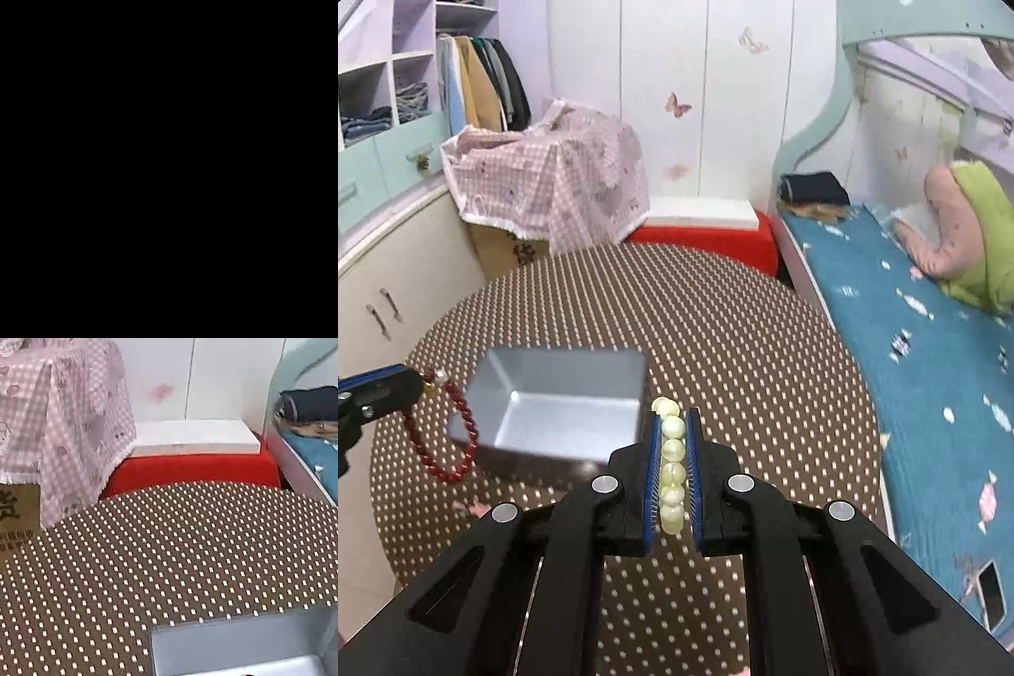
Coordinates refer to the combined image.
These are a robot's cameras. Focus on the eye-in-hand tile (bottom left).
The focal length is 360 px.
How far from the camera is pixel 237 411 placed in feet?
5.613

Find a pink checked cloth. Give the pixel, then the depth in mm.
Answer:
[22,409], 847 mm

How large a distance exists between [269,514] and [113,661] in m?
0.279

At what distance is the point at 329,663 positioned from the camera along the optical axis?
25.3cm

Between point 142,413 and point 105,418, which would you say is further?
point 142,413

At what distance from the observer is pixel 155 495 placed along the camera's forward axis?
19.85 inches

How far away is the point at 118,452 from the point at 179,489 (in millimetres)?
913

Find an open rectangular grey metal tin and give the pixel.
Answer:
(264, 675)

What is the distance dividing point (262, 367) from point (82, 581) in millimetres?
1505

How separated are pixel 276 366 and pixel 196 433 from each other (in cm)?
50.3

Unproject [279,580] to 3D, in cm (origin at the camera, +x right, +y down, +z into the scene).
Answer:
(11.4, 7.5, 36.1)

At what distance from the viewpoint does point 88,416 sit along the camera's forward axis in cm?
109.9

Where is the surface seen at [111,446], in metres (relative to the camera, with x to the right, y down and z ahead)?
(-0.216, -0.229, 1.357)

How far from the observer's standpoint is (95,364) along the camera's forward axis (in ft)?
3.904

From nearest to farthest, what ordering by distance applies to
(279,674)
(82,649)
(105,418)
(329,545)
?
(279,674), (82,649), (329,545), (105,418)

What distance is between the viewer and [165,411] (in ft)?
5.521

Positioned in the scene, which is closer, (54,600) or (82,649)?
(82,649)

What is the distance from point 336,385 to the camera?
5.299 ft

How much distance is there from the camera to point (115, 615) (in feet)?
1.079
